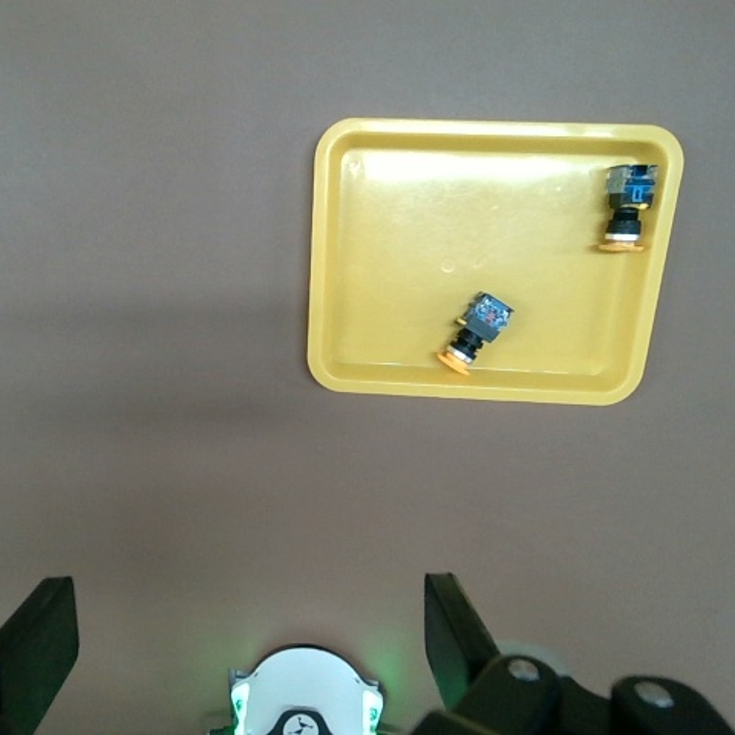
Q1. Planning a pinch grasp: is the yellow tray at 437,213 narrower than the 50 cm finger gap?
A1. Yes.

